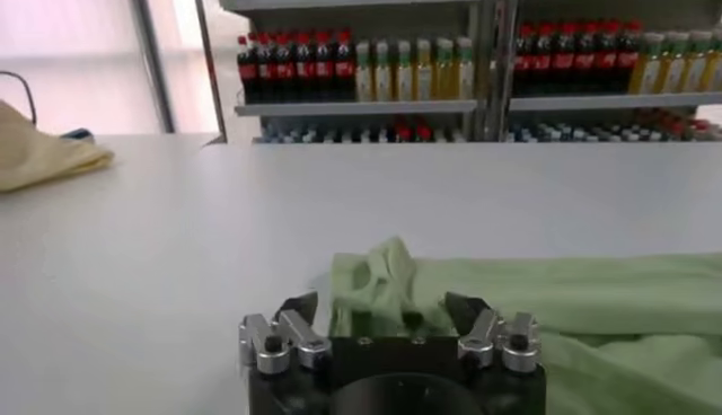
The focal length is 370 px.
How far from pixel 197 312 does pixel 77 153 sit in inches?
15.98

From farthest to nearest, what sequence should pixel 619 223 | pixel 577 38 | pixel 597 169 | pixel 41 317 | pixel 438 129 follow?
pixel 438 129
pixel 577 38
pixel 597 169
pixel 619 223
pixel 41 317

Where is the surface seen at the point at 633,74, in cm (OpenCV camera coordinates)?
(91.4, -46.3, 124.4)

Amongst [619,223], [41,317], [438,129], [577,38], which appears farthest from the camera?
[438,129]

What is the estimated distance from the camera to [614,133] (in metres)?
1.352

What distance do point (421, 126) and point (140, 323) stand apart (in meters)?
1.265

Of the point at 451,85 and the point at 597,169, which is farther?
the point at 451,85

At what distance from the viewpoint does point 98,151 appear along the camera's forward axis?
52.8 centimetres

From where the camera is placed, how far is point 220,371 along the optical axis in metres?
0.217

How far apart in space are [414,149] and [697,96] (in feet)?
4.053

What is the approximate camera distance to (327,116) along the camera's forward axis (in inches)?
60.63

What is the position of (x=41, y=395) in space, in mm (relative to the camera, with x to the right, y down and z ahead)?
(-179, 102, 203)

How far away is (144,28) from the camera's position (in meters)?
1.747

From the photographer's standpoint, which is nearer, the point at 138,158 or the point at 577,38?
the point at 138,158

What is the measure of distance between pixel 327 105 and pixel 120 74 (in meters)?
1.258

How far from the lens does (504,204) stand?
40.0 centimetres

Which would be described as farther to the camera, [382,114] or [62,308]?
[382,114]

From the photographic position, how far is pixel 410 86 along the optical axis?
1.290 m

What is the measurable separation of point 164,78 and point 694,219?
2.134m

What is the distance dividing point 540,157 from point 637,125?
1180 millimetres

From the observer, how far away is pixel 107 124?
1.933 metres

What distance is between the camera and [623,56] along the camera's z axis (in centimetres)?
121.3

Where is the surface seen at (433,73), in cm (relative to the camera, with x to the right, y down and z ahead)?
(24.1, -47.8, 128.5)
